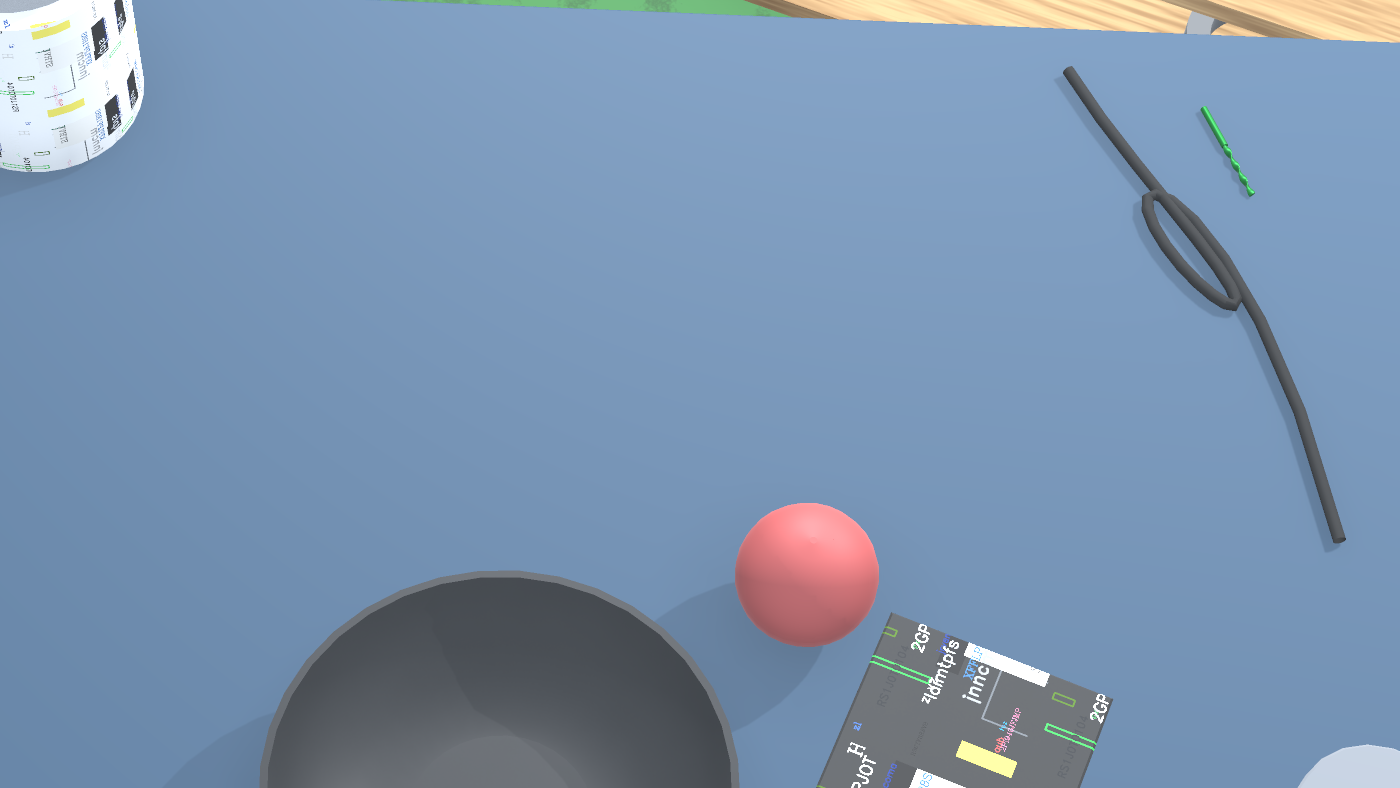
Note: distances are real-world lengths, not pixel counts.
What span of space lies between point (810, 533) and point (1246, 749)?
195mm

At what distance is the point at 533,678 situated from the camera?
3.900 ft

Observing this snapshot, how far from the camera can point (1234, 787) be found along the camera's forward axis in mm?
1194

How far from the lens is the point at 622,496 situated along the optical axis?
1245 mm

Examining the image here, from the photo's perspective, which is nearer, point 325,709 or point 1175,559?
point 325,709

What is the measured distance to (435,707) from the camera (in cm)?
118.3

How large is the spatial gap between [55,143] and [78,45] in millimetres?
60

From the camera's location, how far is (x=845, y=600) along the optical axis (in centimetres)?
117.6

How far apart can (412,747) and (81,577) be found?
0.502ft

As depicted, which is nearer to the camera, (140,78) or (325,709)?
(325,709)

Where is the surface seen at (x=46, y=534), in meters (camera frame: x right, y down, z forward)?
(-0.261, 0.056, 1.220)

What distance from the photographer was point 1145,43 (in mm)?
1385

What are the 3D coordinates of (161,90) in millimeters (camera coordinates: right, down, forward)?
(-236, -133, 1338)

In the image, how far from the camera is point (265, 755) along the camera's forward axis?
1.131m

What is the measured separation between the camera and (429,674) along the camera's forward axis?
1.183m

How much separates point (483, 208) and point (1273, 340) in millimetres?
343

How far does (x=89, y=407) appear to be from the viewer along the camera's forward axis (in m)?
1.252

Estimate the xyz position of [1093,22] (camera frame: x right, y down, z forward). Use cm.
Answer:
(29.4, -27.7, 227.5)

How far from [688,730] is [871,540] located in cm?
12.7

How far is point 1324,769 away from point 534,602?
1.002 feet
